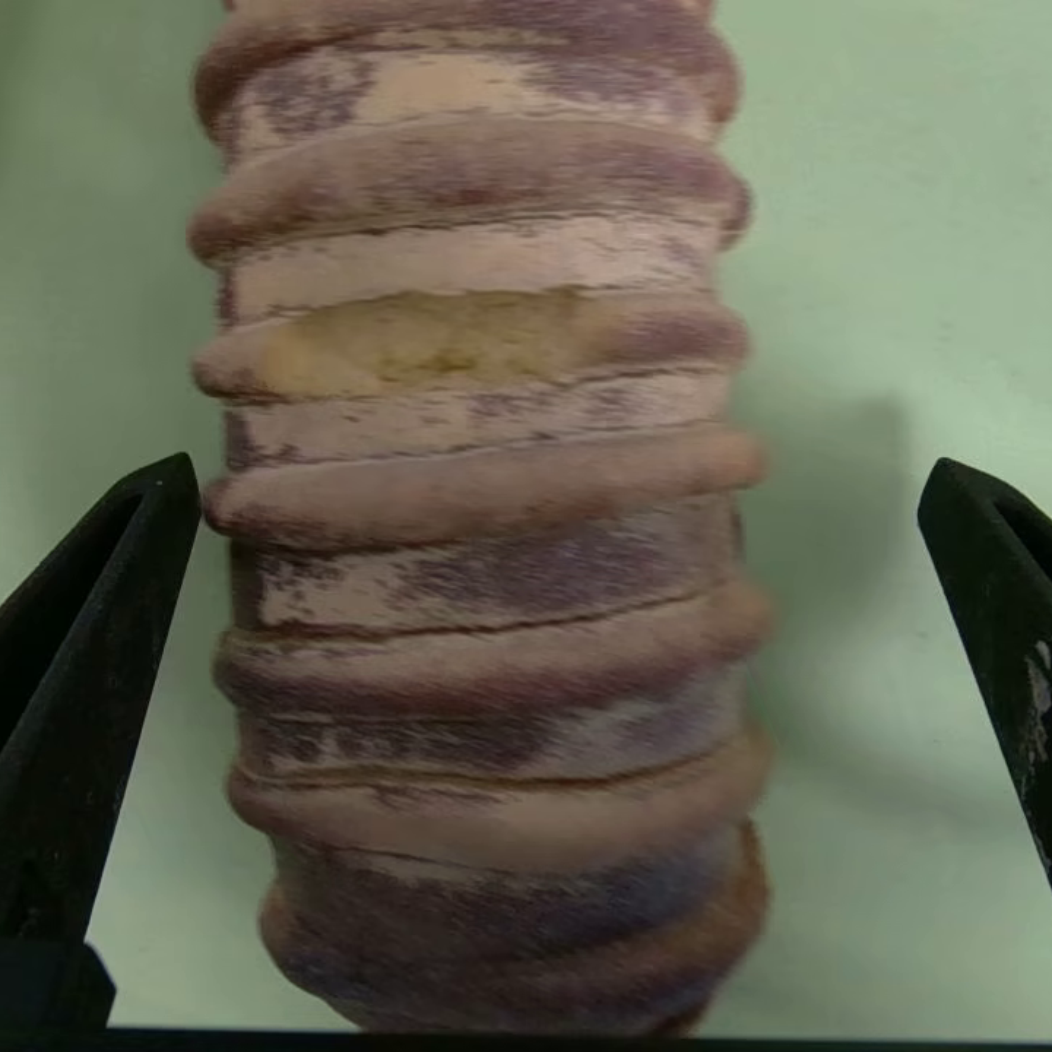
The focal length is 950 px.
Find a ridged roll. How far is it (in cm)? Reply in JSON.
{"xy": [469, 221], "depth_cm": 9.6}
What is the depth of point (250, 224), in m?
0.10
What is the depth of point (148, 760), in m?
0.15
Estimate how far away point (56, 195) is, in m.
0.14
